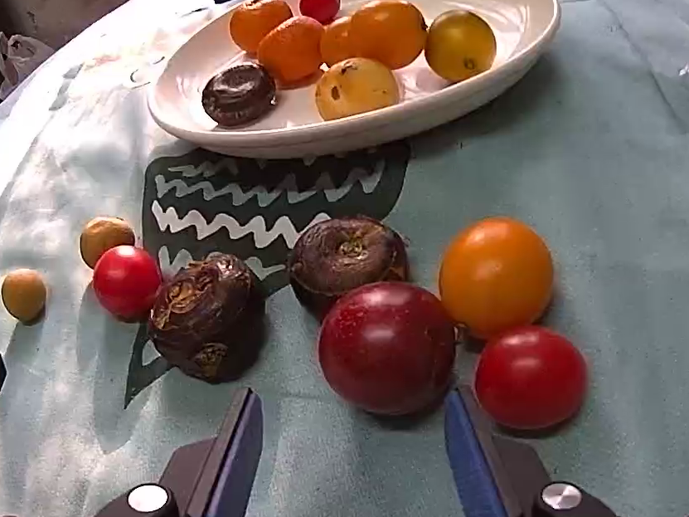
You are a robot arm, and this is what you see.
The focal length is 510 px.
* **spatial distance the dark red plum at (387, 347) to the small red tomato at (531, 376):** 1.5 inches.
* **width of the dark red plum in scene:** 1.5 inches.
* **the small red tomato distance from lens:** 4.9 inches.
